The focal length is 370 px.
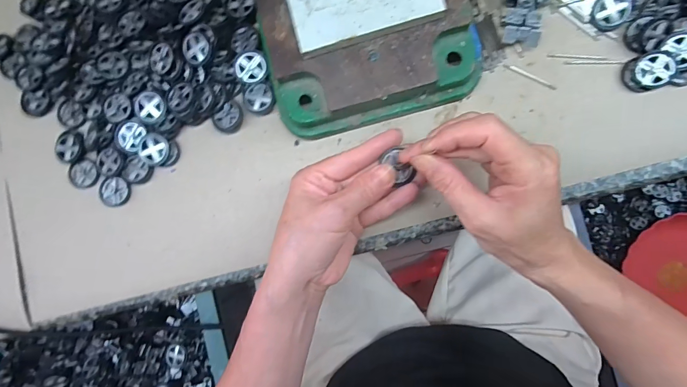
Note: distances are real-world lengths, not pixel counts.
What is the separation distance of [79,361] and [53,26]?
1.150 feet

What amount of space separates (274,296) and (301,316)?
0.096ft

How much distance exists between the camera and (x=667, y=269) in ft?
2.31

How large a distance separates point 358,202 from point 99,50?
277 mm

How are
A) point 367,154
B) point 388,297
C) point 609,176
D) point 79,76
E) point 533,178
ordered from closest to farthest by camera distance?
point 533,178 → point 367,154 → point 609,176 → point 79,76 → point 388,297

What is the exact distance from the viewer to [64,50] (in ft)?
1.09

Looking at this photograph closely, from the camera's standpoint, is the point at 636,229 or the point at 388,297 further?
the point at 636,229

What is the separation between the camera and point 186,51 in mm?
308

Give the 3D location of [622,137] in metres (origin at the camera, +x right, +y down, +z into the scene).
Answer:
(0.223, -0.045, 0.296)

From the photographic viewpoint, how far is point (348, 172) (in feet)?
0.88

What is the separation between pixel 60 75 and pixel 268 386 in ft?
1.04

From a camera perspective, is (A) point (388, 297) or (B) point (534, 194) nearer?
(B) point (534, 194)

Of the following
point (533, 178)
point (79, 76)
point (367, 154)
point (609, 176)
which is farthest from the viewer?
point (79, 76)

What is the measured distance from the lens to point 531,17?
29.5 centimetres

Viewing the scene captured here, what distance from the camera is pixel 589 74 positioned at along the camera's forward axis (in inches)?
11.77

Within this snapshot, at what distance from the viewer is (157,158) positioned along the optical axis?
12.71 inches

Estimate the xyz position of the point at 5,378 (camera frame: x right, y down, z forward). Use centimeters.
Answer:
(-38.2, 20.9, 41.9)

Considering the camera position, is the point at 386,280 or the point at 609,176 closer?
the point at 609,176

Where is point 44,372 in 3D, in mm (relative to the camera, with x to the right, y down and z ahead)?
(-331, 198, 412)

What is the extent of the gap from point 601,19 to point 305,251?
0.952 ft

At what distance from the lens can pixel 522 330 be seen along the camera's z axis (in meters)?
0.45

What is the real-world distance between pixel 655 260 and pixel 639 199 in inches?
4.91

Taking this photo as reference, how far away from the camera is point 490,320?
469mm
